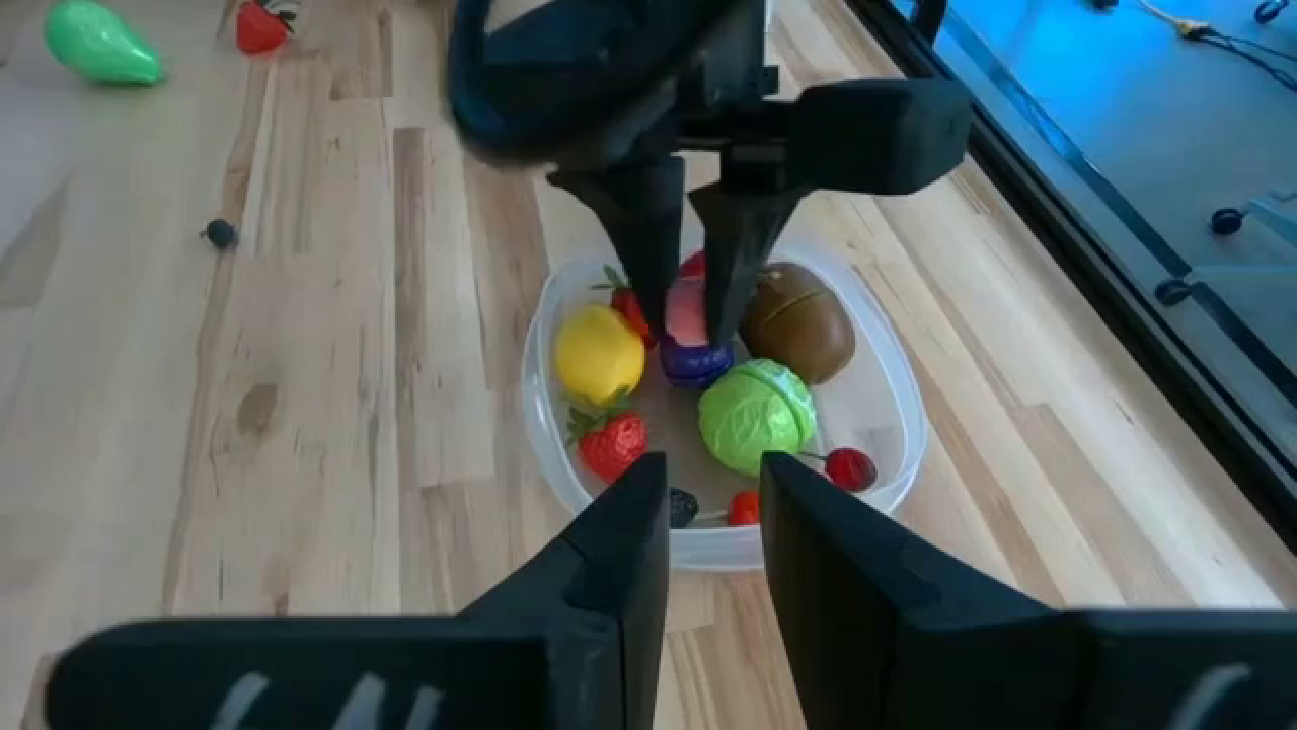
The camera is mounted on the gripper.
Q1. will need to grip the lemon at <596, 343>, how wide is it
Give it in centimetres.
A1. 4.5

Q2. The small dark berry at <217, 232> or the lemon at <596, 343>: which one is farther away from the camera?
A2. small dark berry

